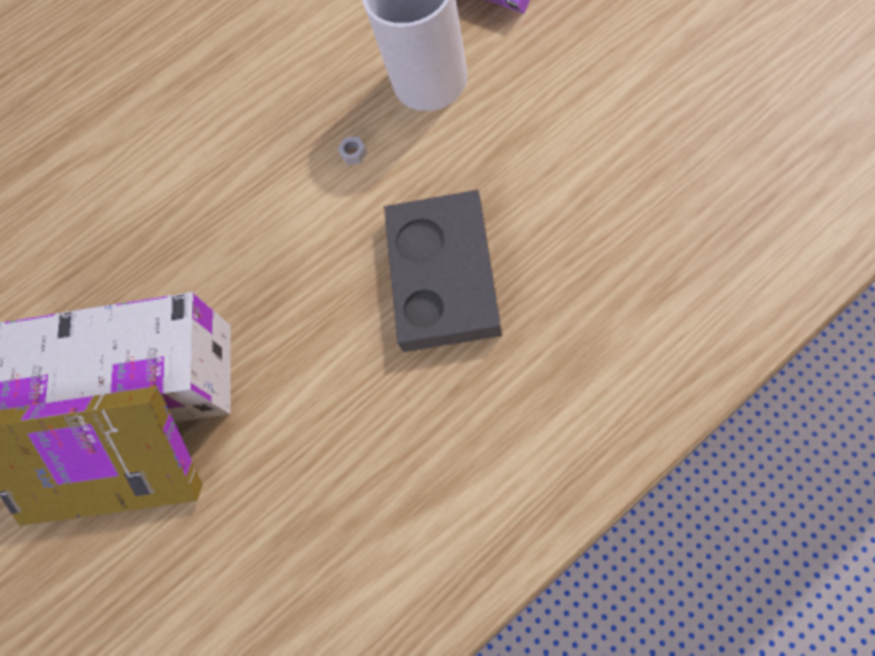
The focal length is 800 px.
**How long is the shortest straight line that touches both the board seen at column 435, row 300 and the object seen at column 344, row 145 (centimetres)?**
4.7

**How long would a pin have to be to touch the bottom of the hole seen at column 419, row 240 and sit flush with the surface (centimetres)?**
0.4

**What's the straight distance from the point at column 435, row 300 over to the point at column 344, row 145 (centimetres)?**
13.1

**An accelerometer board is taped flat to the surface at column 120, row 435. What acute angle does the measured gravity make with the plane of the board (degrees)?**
35

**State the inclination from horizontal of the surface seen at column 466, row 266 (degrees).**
0

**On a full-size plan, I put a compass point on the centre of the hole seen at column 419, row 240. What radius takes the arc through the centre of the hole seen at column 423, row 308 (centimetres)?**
4.4

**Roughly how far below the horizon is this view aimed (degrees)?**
69

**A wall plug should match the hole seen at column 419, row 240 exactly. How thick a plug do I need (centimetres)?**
3.0

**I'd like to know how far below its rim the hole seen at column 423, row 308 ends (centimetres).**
0.5

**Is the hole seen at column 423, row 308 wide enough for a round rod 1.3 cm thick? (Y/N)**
Y

